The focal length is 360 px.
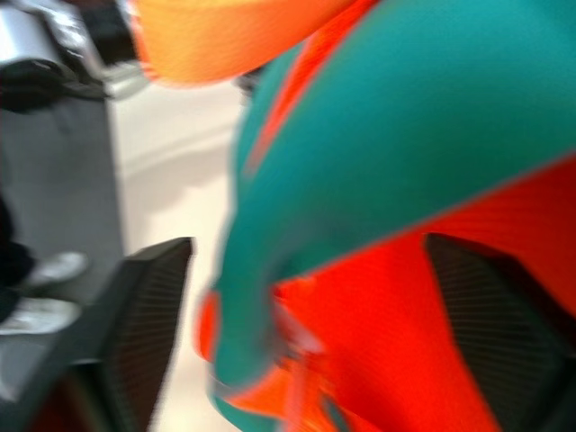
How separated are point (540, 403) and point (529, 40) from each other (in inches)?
2.67

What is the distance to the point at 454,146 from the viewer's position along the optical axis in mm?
75

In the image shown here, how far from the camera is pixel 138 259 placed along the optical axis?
7.8cm

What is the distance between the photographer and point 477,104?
0.243 ft

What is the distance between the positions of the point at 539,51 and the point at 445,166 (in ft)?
0.09

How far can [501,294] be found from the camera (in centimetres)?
6.9

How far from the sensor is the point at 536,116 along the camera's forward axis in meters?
0.07

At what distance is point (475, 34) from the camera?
0.07 meters

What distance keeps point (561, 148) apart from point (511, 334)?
3.8 cm

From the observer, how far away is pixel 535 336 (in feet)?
0.20

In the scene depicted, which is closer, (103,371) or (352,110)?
(103,371)

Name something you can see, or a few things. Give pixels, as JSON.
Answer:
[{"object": "teal strap", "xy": [405, 135]}]

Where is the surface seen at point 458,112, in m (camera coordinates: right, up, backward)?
(0.037, 0.022, -0.074)

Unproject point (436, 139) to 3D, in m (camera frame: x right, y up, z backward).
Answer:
(0.032, 0.016, -0.075)

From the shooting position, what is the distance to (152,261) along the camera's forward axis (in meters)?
0.08

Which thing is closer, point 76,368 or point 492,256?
point 76,368

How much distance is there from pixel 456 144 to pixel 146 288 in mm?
71
